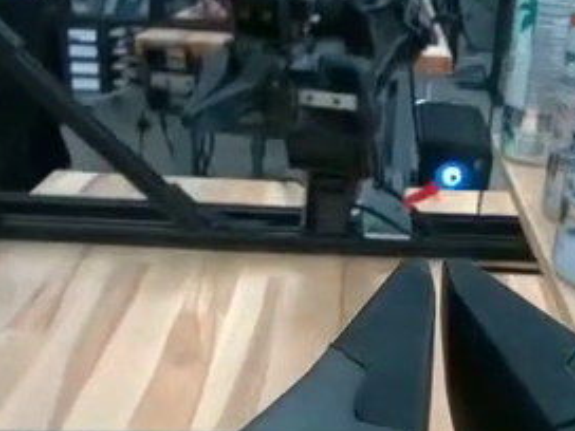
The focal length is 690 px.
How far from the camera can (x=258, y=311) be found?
62.6 centimetres

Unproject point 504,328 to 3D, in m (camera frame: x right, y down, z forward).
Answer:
(0.025, 0.013, 0.077)

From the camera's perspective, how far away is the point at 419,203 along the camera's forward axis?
2.719 feet

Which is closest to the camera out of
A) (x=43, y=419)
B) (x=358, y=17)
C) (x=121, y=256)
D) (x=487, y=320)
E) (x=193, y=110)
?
(x=487, y=320)

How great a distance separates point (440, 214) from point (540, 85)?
0.266 meters

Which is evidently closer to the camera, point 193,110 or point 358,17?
point 193,110

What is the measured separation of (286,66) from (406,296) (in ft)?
1.395

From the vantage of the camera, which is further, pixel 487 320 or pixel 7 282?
pixel 7 282

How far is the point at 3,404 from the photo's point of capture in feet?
1.713

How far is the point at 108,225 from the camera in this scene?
0.760 meters

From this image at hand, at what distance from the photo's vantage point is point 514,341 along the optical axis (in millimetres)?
74

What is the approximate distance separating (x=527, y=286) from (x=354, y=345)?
628 millimetres

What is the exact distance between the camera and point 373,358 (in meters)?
0.072

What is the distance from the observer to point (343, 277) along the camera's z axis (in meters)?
0.678

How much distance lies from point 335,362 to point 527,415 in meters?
0.020

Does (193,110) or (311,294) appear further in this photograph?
(311,294)

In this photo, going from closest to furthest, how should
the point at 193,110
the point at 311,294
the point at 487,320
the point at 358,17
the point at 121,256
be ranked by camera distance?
the point at 487,320 < the point at 193,110 < the point at 358,17 < the point at 311,294 < the point at 121,256

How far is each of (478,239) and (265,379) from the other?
0.295m

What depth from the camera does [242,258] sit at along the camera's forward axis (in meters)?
0.716

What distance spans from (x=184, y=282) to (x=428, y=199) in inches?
13.03

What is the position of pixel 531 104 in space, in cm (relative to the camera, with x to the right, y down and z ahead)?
(19.6, -8.9, 52.6)

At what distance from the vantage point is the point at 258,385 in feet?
1.756

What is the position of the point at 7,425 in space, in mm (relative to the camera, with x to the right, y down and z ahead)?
(-187, 142, 504)
